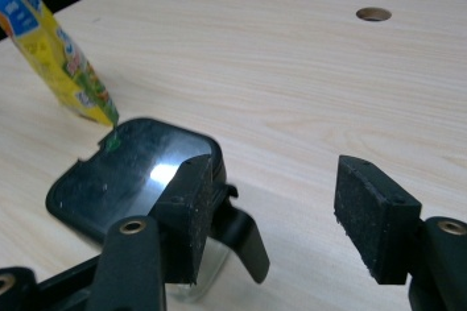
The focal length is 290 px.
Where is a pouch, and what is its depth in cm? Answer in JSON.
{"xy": [56, 58], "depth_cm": 24.0}
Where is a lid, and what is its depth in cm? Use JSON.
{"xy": [128, 174], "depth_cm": 14.0}
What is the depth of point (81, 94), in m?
0.268
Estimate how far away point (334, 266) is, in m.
0.191
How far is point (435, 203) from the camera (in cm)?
21.4
